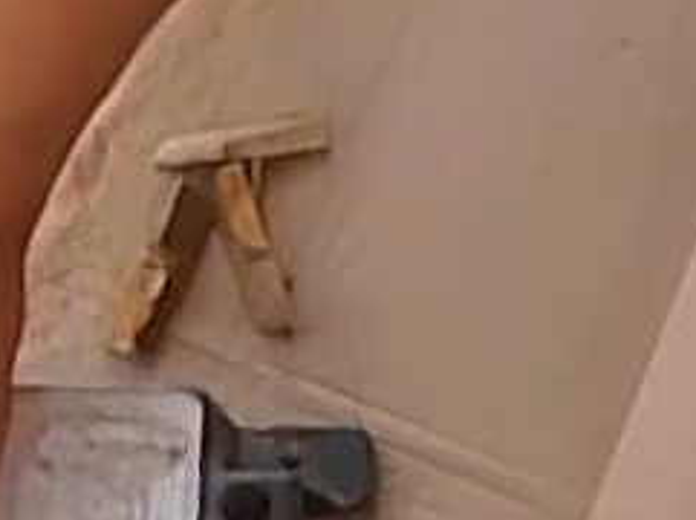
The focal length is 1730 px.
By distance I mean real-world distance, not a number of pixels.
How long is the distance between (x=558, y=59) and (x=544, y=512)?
18.2 cm

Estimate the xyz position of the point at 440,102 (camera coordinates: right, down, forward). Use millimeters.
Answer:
(36, -62, 683)

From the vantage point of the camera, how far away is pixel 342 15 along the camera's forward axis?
0.686 m

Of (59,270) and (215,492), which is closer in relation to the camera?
(215,492)

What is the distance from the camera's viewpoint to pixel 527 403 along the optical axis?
2.154 ft

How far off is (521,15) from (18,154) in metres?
0.293

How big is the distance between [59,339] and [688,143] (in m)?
0.256

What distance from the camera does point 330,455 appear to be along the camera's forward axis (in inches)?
24.94

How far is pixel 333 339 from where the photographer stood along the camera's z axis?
66.3cm

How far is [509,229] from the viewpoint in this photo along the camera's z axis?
0.675m

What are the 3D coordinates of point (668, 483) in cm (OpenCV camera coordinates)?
(11.7, 8.2, 63.1)

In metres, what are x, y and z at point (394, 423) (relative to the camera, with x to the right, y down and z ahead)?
(0.018, 0.061, 0.653)

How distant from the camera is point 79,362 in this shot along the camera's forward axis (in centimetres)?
67.0

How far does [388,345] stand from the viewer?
66.2 cm

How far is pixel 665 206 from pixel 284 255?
151 mm

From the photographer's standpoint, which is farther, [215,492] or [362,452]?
[362,452]

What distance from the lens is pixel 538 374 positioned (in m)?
0.661

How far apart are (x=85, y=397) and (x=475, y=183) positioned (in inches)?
7.19

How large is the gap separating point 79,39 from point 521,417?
284mm

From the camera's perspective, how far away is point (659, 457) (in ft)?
2.079
